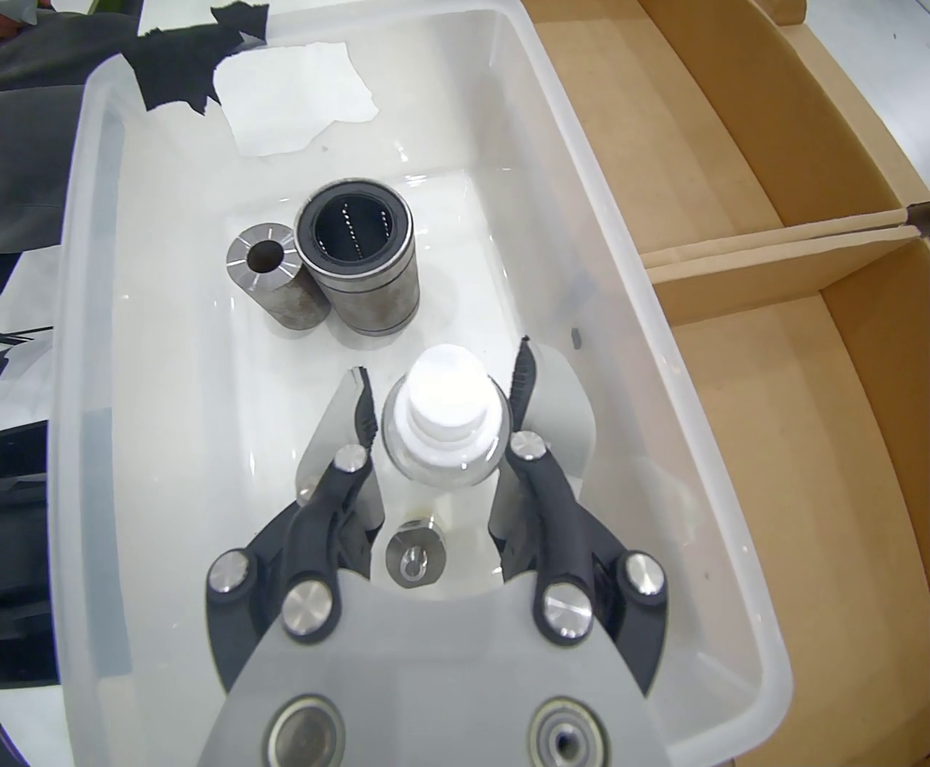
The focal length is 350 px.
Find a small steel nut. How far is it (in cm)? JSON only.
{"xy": [413, 558], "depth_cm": 13.8}
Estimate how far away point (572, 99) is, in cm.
25.8
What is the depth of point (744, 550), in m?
0.091
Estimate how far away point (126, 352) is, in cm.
14.2
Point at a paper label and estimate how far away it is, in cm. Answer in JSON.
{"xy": [290, 95], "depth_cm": 17.1}
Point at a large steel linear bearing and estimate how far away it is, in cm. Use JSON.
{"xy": [360, 264], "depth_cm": 14.5}
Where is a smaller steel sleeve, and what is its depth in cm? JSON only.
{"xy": [272, 279], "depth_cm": 16.3}
